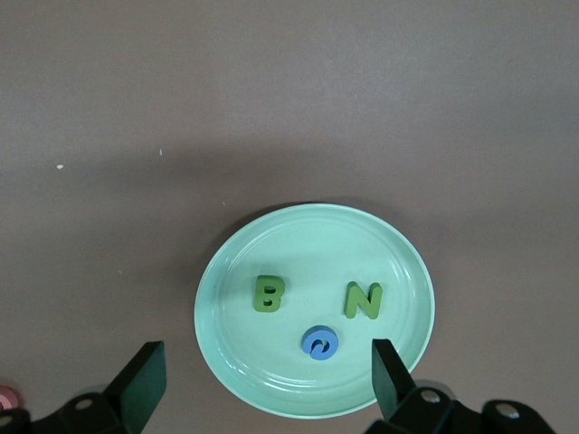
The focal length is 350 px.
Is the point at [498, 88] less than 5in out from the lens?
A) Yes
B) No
B
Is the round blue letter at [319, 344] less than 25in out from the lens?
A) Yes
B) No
A
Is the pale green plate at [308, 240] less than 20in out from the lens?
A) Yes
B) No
A
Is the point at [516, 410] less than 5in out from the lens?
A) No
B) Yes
B
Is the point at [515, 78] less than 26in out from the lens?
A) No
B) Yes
B
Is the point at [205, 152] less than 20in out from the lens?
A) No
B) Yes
B
